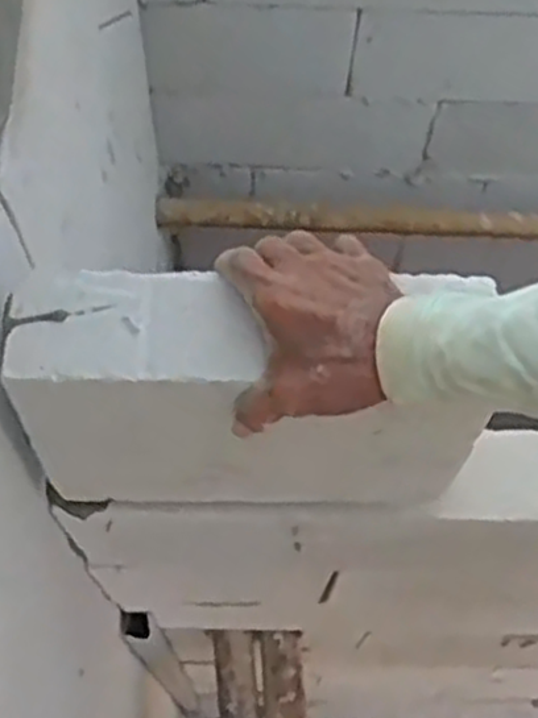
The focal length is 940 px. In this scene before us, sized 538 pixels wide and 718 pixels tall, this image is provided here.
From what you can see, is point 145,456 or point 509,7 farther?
point 509,7

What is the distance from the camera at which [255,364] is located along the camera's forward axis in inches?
20.41

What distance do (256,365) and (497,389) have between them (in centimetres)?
13.4

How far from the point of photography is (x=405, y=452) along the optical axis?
61.7 centimetres

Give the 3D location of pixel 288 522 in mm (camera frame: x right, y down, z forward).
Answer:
(15, 129, 737)

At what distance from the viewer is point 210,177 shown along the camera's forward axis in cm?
184.9

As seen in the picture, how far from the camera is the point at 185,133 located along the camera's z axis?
177.0 cm

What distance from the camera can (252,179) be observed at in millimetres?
1858

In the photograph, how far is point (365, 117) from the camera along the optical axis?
1710 mm

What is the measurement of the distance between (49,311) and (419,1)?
1.118m

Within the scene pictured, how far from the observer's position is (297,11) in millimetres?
1492

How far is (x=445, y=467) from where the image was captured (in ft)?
2.092

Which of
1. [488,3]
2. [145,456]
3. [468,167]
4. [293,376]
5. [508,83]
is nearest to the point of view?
[293,376]

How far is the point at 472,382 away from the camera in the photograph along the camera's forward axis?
1.498 feet

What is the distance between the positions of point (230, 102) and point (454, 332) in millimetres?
1331

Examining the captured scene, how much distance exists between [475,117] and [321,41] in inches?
13.11

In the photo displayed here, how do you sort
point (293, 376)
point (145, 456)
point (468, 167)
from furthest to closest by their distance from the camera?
1. point (468, 167)
2. point (145, 456)
3. point (293, 376)

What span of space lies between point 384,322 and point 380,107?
1.289 meters

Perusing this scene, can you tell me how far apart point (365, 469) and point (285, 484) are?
6.0 cm

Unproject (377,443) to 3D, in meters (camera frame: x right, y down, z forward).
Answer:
(0.071, 0.055, 0.606)

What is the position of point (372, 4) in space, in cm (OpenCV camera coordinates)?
(16.1, -55.0, 147.0)

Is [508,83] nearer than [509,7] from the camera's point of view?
No
